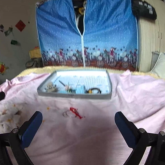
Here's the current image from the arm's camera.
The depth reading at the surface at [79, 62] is 48.3 inches.
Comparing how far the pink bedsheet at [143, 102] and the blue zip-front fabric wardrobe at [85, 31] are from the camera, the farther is the blue zip-front fabric wardrobe.
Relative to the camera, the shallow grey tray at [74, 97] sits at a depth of 13.8 inches.
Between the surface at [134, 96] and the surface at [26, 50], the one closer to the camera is the surface at [134, 96].
